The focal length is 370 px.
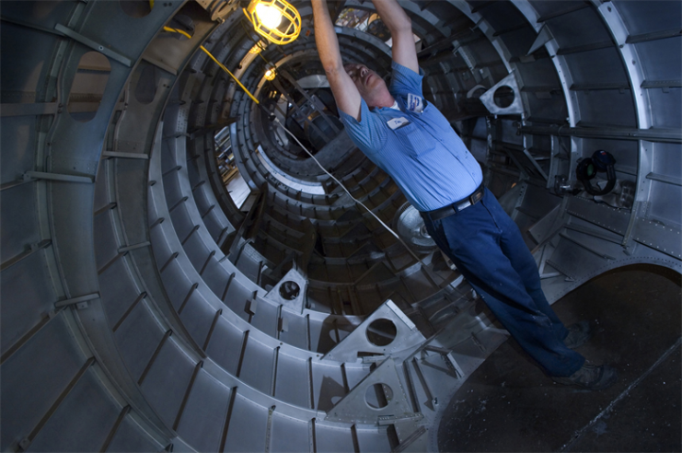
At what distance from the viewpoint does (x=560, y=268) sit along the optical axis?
454 cm

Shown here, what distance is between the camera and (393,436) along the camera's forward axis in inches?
153

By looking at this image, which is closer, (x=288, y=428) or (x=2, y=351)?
(x=2, y=351)

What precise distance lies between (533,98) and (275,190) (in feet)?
17.1

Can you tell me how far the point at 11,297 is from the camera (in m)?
2.00

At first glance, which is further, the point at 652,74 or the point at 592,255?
the point at 592,255

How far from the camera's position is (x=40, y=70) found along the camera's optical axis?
6.70 feet

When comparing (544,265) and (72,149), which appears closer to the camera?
(72,149)

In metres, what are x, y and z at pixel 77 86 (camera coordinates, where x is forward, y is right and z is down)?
(3.00, -2.16, -1.15)

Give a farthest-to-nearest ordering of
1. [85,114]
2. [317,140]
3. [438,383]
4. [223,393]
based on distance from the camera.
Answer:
[317,140]
[438,383]
[223,393]
[85,114]

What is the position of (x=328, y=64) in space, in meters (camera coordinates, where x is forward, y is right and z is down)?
(2.31, -0.08, -1.02)

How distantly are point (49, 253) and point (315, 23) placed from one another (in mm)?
2170

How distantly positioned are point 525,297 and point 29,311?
333 cm

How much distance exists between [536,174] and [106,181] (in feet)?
16.8

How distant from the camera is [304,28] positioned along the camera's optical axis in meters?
6.32

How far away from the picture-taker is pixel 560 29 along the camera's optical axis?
378cm

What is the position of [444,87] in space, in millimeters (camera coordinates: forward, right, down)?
(6160, 1738, -2350)

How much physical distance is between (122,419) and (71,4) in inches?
103

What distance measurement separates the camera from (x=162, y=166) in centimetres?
419

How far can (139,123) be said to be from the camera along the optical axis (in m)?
2.92

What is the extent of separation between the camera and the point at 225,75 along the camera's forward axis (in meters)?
5.72

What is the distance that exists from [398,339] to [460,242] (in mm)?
1972

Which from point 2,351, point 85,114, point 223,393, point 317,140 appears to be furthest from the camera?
point 317,140
